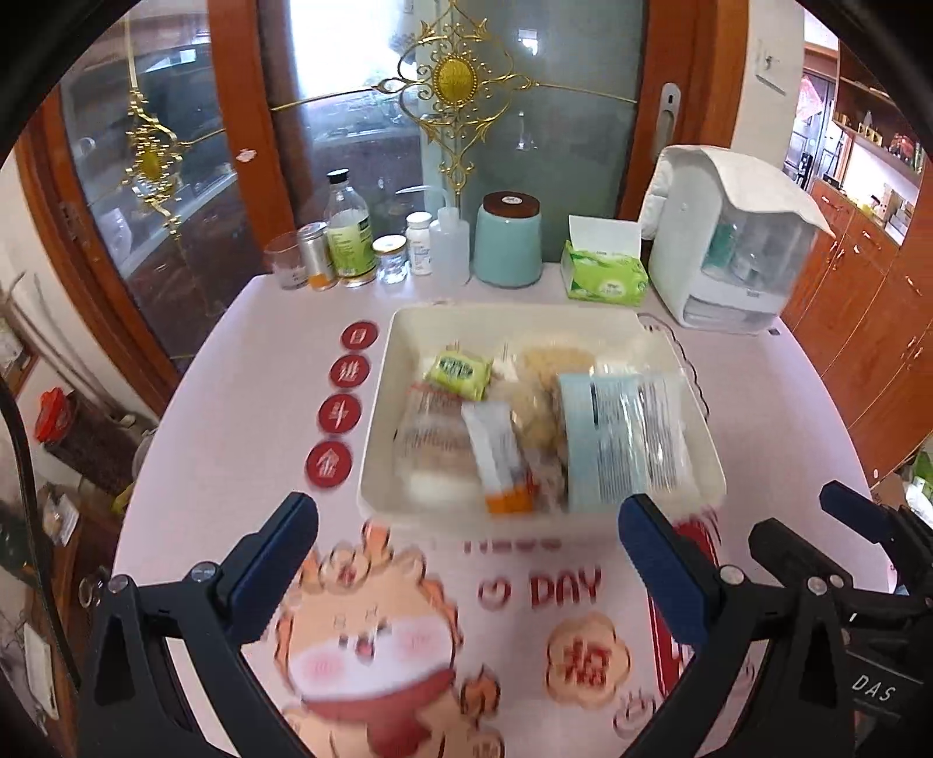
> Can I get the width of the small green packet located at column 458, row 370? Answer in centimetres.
6.4 cm
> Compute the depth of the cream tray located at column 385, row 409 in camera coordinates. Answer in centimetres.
33.3 cm
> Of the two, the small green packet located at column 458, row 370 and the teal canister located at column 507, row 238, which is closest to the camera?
The small green packet
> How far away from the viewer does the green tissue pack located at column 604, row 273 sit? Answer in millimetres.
501 mm
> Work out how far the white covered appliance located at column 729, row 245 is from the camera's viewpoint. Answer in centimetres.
39.0 cm
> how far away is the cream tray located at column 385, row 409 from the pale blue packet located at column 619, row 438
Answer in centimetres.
21.8 cm
